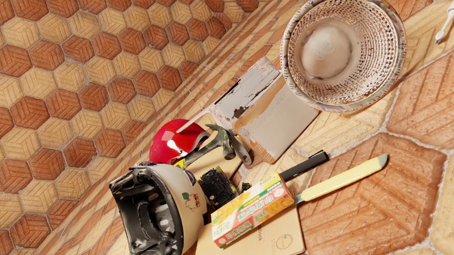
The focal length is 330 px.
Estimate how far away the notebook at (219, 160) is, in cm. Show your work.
Endpoints: (186, 169), (250, 148)
True span ≈ 18.0 cm
Span in pixels = √((250 − 186)² + (169 − 148)²) = 67 px
Depth = focal length × true span / span in pixels = 330 × 18.0 / 67 = 88.7 cm
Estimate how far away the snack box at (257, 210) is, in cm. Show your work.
Endpoints: (212, 233), (286, 186)
True span ≈ 15.9 cm
Span in pixels = √((286 − 212)² + (233 − 186)²) = 88 px
Depth = focal length × true span / span in pixels = 330 × 15.9 / 88 = 59.6 cm
